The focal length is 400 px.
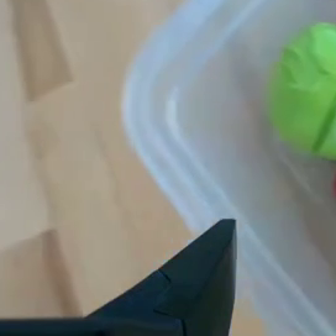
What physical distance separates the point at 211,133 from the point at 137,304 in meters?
0.129

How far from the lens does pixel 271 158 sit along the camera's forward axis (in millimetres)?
172

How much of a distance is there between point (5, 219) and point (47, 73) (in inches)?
3.25

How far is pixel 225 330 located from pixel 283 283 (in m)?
0.088

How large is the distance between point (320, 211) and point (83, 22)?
154mm

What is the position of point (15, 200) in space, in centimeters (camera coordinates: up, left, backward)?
(-1.8, 8.0, -23.9)

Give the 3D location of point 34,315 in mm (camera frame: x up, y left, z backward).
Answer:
(-78, 68, -231)

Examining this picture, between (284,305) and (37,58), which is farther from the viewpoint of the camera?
(37,58)

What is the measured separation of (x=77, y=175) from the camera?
22.0 centimetres

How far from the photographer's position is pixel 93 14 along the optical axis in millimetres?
218

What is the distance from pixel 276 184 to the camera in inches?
6.73

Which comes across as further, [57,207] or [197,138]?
[57,207]

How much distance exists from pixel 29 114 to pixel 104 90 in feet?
0.159

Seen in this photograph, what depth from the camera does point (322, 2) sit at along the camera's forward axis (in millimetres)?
163

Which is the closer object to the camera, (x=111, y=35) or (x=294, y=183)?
(x=294, y=183)

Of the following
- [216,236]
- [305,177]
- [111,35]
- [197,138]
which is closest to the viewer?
[216,236]

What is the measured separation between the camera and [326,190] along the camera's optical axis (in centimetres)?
16.1

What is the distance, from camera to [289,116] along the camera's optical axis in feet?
0.436

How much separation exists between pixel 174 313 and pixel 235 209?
122 millimetres

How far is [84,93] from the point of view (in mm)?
219

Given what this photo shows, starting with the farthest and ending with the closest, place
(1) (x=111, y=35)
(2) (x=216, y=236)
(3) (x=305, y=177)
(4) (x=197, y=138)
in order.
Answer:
(1) (x=111, y=35)
(4) (x=197, y=138)
(3) (x=305, y=177)
(2) (x=216, y=236)

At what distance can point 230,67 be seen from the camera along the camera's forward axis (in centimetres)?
18.2

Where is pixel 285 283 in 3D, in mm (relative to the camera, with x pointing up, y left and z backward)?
(-51, -51, -168)
